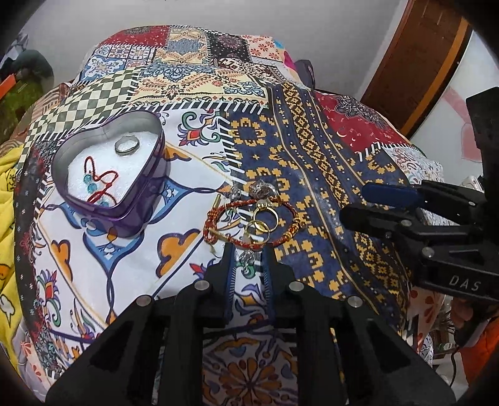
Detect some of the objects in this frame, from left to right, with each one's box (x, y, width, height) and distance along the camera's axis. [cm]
- purple heart-shaped tin: [51, 110, 116, 127], 9.5 cm
- red beaded string bracelet: [84, 156, 35, 49], 9.7 cm
- silver ring: [114, 135, 26, 21], 11.7 cm
- red beaded string bracelet: [203, 196, 98, 55], 12.2 cm

